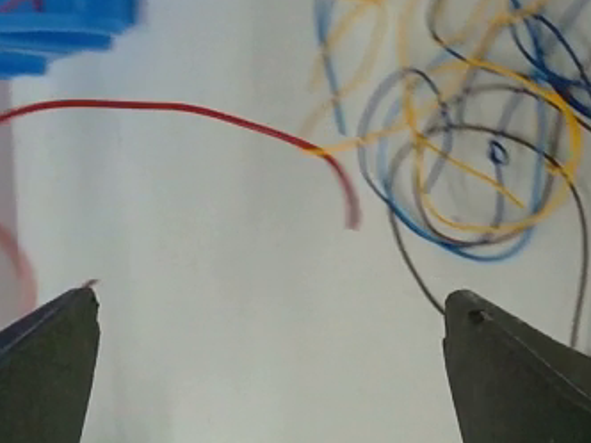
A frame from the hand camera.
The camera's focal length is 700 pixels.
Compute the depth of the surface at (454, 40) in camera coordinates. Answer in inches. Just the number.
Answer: 13.3
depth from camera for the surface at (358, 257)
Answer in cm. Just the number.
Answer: 39.2
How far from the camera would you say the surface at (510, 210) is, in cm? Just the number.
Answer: 32.2
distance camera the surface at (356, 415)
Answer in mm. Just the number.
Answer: 400
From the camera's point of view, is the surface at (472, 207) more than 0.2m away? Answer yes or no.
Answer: yes
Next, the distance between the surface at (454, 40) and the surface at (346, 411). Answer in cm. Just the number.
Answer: 21.5
